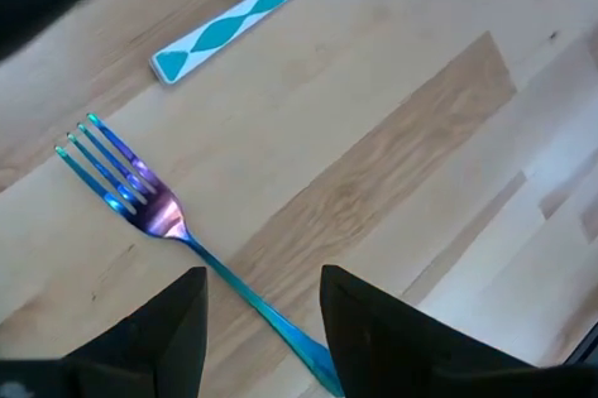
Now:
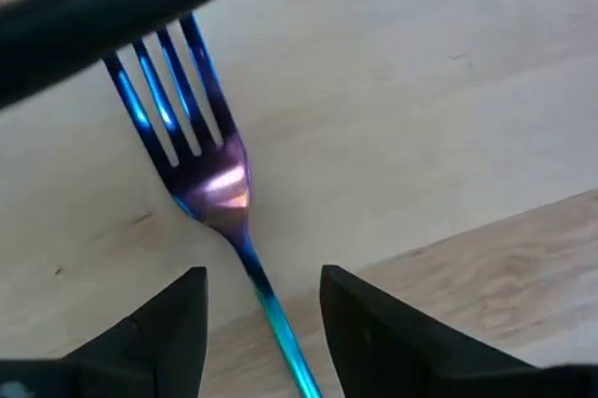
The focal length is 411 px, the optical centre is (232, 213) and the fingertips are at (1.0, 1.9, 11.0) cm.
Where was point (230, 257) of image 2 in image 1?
[185, 250]
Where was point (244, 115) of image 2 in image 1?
[161, 170]
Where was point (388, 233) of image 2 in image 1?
[267, 201]
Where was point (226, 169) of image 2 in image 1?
[165, 203]
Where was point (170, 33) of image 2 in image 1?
[95, 136]
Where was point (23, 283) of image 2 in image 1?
[76, 312]
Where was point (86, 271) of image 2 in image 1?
[109, 291]
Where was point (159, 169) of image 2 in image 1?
[128, 218]
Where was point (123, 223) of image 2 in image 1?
[119, 255]
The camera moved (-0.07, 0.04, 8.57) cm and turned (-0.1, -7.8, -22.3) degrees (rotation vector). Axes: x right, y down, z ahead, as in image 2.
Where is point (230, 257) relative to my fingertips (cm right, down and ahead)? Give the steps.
Match in image 1: (185, 250)
Lens distortion: small
Without the rotation = (185, 250) rotated by (0.1, 7.8, 22.3) degrees = (229, 239)
Parallax in y = 239 - 257 = -18 px
Pixels from centre = 239 - 213 = 26 px
Depth = (focal length × move down - pixels from centre × move ahead) / parallax = (411 × 0.04 - 26 × 8.57) / (-18) = (16.44 - 222.82) / (-18) = -206.38 / (-18) = 11.5 cm
Right of the camera = (x - centre x) × depth / focal length = (230 - 232) × 11.5 / 411 = -0.1 cm
Down from the camera = (y - centre y) × depth / focal length = (257 - 213) × 11.5 / 411 = 1.2 cm
From the fingertips = (right, down, depth) - fingertips = (-0.1, 1.2, 11.5) - (1.0, 1.9, 11.0) = (-1.1, -0.7, 0.5) cm
Between the fingers? maybe
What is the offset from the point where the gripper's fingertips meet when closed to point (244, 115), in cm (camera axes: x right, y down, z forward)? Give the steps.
Match in image 1: (161, 170)
Lens distortion: small
Without the rotation = (161, 170) rotated by (0.1, 7.8, 22.3) degrees = (238, 157)
Parallax in y = 157 - 115 = 42 px
Pixels from centre = 157 - 213 = -56 px
Depth = (focal length × move down - pixels from centre × move ahead) / parallax = (411 × 0.04 - (-56) × 8.57) / 42 = (16.44 - (-479.92)) / 42 = 496.36 / 42 = 11.8 cm
Right of the camera = (x - centre x) × depth / focal length = (244 - 232) × 11.8 / 411 = 0.3 cm
Down from the camera = (y - centre y) × depth / focal length = (115 - 213) × 11.8 / 411 = -2.8 cm
From the fingertips = (right, down, depth) - fingertips = (0.3, -2.8, 11.8) - (1.0, 1.9, 11.0) = (-0.7, -4.7, 0.8) cm
Between the fingers? no
